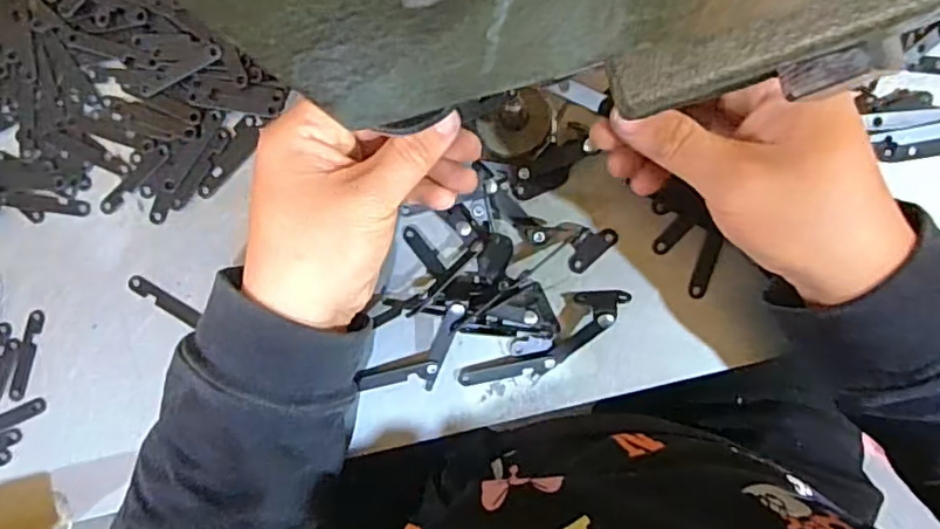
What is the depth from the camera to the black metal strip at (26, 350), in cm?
37.0
